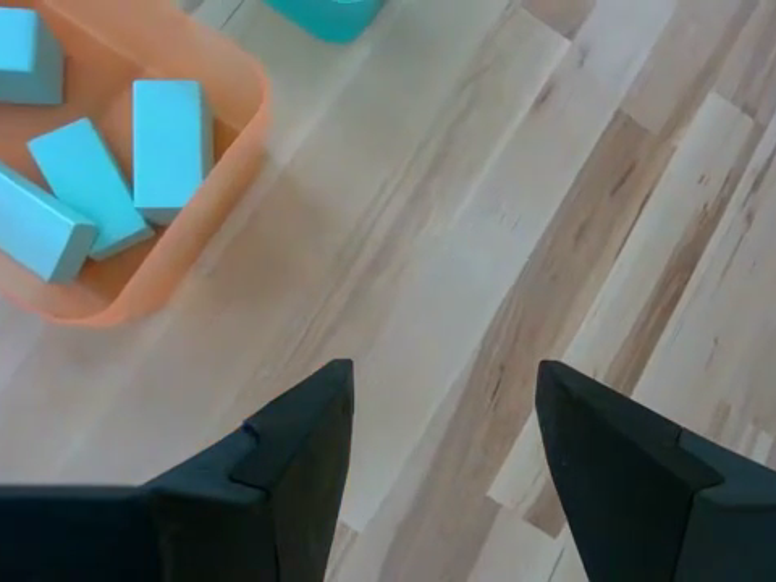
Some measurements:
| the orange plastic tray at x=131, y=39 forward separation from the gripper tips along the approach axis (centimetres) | 18.7 |
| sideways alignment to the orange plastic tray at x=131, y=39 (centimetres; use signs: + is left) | +14.6 |
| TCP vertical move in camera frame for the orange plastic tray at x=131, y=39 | up |
